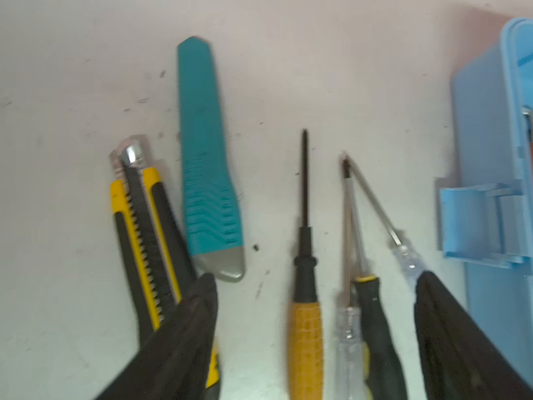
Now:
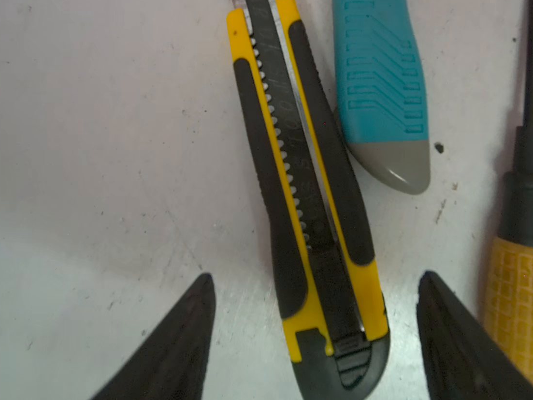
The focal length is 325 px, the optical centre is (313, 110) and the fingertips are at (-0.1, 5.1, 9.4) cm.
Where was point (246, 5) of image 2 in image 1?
[124, 175]
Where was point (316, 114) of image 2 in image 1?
[169, 240]
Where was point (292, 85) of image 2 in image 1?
[153, 224]
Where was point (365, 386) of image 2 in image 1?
out of view
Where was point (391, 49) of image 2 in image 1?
[213, 193]
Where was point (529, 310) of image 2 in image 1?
[303, 344]
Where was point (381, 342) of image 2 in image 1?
[213, 389]
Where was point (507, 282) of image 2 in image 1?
[295, 329]
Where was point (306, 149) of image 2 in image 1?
[163, 264]
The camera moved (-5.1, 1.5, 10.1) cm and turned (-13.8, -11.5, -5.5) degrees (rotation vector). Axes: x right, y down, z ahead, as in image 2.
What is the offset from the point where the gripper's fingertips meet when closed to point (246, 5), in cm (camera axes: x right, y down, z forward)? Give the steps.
Match in image 1: (124, 175)
Lens distortion: small, but non-square pixels can throw off triangulation
Estimated depth: about 12.6 cm
Right of the camera: about -2.6 cm
Down from the camera: about -3.8 cm
Offset = (right, down, depth) - fingertips = (-2.6, -3.8, 12.6) - (-0.1, 5.1, 9.4) = (-2.5, -8.9, 3.2) cm
Between the fingers? no
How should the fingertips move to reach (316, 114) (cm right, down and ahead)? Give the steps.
Match in image 1: (169, 240)
Lens distortion: small
With the camera's turn undone = (169, 240) rotated by (13.8, 11.5, 5.5) degrees = (241, 141)
Disparity in x = 241 - 316 = -75 px
Pixels from centre = 241 - 313 = -72 px
Depth = (focal length * move right - pixels from centre * move ahead) / disparity = (325 * (-5.1) - (-72) * 10.1) / (-75) = (-1657.5 - (-727.2)) / (-75) = -930.3 / (-75) = 12.4 cm
Right of the camera = (x - centre x) * depth / focal length = (316 - 313) * 12.4 / 325 = 0.1 cm
Down from the camera = (y - centre y) * depth / focal length = (114 - 110) * 12.4 / 325 = 0.2 cm
Offset = (right, down, depth) - fingertips = (0.1, 0.2, 12.4) - (-0.1, 5.1, 9.4) = (0.2, -4.9, 3.0) cm
Between the fingers? no
